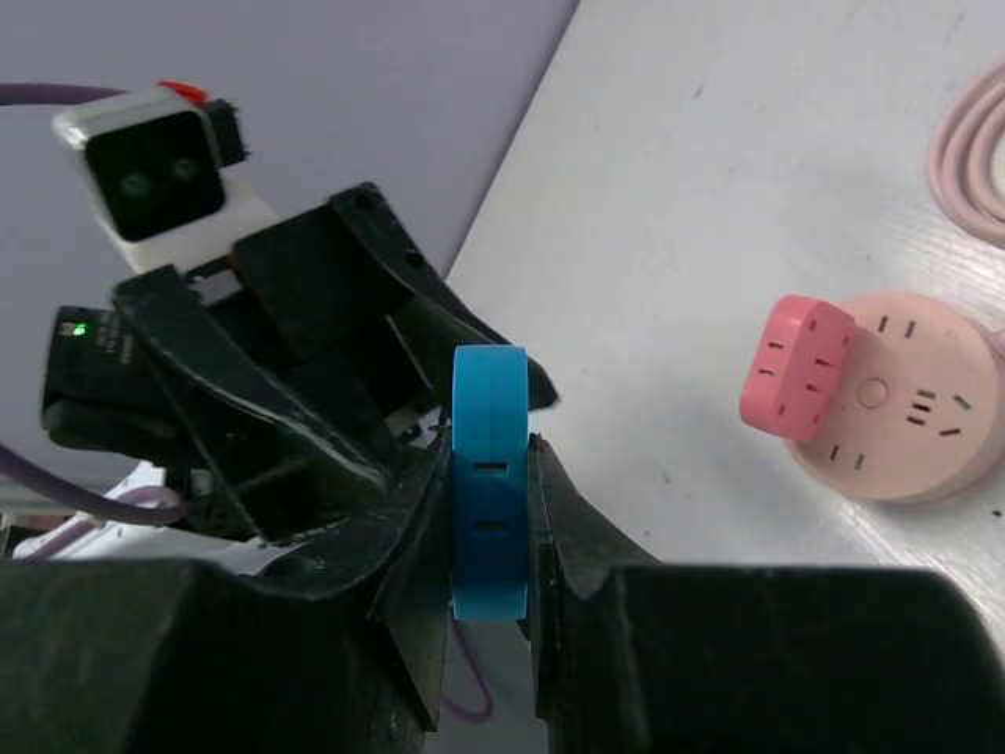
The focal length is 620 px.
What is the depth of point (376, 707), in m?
0.069
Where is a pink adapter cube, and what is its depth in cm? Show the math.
Position in the image: (793, 377)
Edges: (773, 434), (822, 300)
Apparent size = √((822 - 773)² + (434 - 300)²) = 143 px
Physical size ≈ 6.3 cm
Depth = focal length · physical size / apparent size = 620 · 6.3 / 143 = 27.3 cm
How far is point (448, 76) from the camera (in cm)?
59.8
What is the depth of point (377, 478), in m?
0.164
